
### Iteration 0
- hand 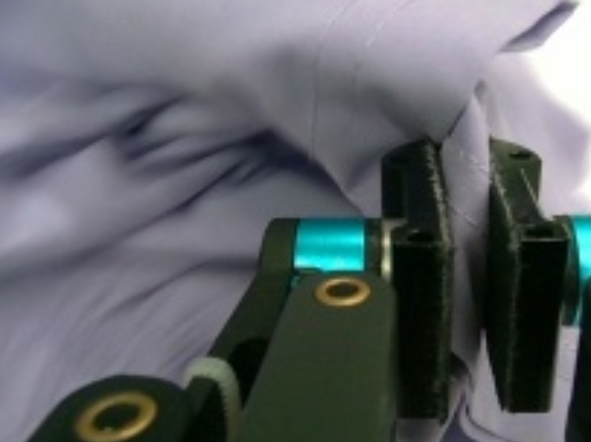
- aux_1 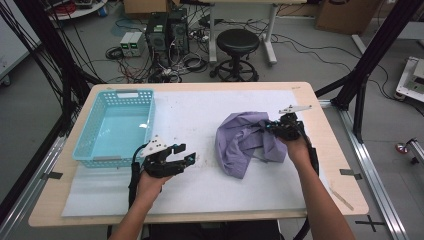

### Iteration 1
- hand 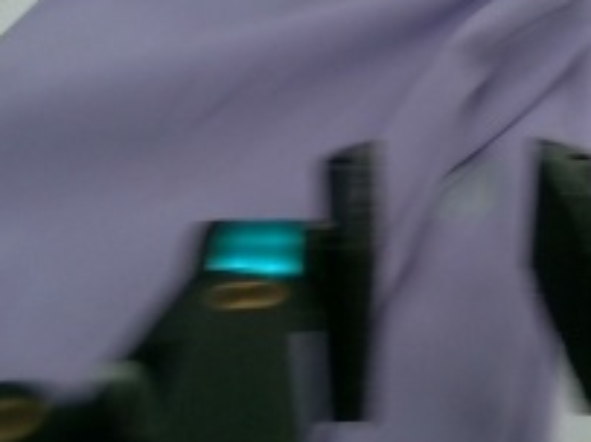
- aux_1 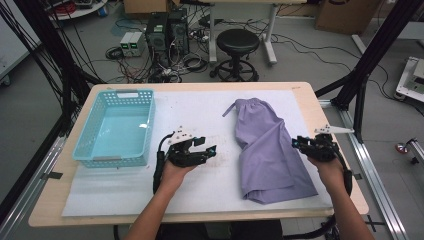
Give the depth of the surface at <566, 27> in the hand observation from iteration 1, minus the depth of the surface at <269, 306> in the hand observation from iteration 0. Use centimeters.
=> 12.1
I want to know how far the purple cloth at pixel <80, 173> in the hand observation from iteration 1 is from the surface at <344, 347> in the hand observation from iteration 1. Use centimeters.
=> 14.7
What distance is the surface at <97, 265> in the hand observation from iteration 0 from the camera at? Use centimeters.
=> 15.6
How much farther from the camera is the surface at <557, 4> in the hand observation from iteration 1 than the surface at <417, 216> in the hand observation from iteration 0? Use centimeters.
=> 11.7
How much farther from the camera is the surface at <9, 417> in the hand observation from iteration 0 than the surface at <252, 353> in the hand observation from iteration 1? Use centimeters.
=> 7.6
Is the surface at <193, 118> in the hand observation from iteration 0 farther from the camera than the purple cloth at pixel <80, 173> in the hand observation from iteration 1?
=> Nope
